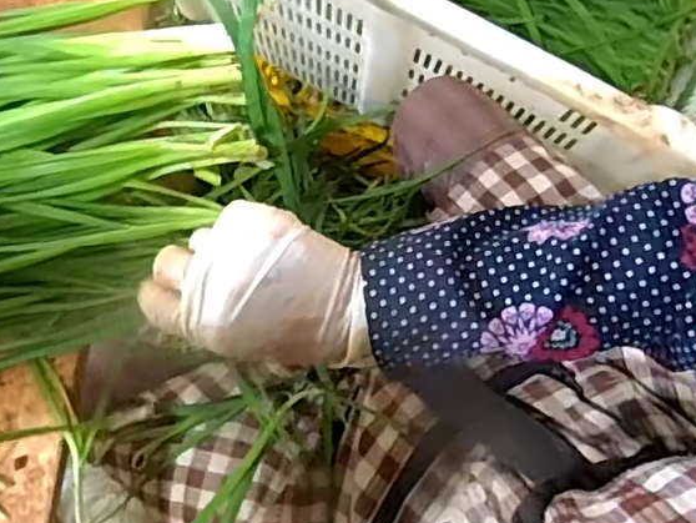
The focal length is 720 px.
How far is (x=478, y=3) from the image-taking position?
0.782 metres

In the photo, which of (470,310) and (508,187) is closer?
(470,310)

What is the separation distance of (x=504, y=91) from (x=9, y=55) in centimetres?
41.6

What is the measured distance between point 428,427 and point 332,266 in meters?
0.169

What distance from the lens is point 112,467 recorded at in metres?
0.544

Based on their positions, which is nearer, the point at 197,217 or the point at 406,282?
the point at 406,282

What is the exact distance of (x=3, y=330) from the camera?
41.9cm

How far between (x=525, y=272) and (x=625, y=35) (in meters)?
0.534

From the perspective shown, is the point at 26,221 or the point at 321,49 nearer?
the point at 26,221

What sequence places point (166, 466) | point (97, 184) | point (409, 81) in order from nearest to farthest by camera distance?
point (97, 184) < point (166, 466) < point (409, 81)

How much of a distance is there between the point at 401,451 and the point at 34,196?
0.273 meters

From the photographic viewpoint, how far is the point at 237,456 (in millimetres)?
531

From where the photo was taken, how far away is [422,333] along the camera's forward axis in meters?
0.346

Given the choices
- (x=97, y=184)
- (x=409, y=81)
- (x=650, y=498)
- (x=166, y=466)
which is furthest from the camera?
(x=409, y=81)

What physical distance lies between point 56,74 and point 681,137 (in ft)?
1.419

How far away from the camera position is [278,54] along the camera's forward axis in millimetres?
822

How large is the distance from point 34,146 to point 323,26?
0.397 metres

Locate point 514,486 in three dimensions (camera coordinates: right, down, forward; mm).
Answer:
(97, 131, 424)

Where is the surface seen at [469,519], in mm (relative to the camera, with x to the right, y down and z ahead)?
(72, 153, 431)

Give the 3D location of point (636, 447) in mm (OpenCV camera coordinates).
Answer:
(165, 106, 417)

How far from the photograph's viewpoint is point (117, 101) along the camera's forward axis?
1.255 ft

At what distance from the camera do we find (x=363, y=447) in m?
0.487

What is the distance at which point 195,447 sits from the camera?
0.538m
